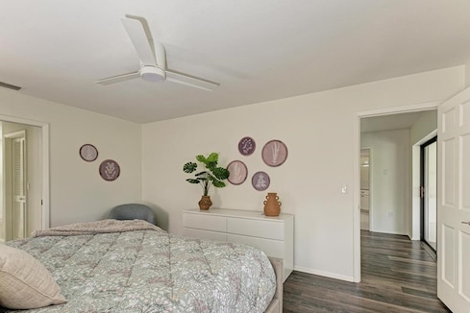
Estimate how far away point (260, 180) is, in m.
3.752
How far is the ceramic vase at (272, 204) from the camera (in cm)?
335.5
